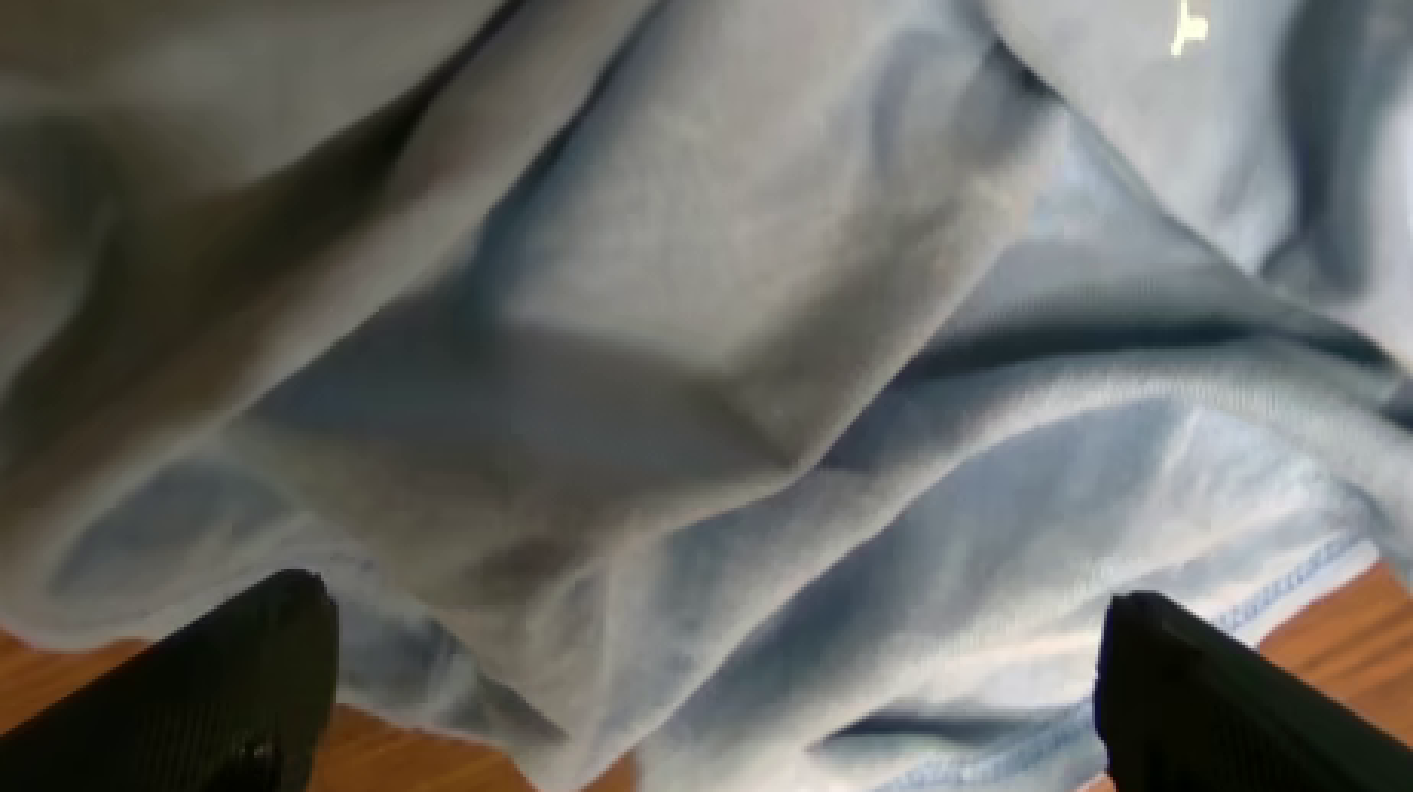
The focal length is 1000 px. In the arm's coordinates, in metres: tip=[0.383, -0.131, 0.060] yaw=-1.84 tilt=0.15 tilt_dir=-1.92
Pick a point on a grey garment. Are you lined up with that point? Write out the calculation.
Grey garment: at (766, 200)
Spot straight below the gripper: (658, 315)
Gap right in the picture ≈ 0.017 m
Gap up in the picture ≈ 0.019 m
Picture right, in the arm's axes = (cos(yaw), sin(yaw)) = (cos(-1.84), sin(-1.84)) = (-0.266, -0.964)
Picture up, in the arm's axes = (-sin(yaw), cos(yaw)) = (0.964, -0.266)
Move = gap right · picture right + gap up · picture up = 0.017 · (-0.266, -0.964) + 0.019 · (0.964, -0.266) = (0.014, -0.021) m
Goal = tip + move = (0.383, -0.131) + (0.014, -0.021) = (0.397, -0.152) m
Length of the move = √(0.014² + (-0.021)²) = 0.025 m
Lined up (within 0.02 m)? 0.025 ≥ 0.02, so no
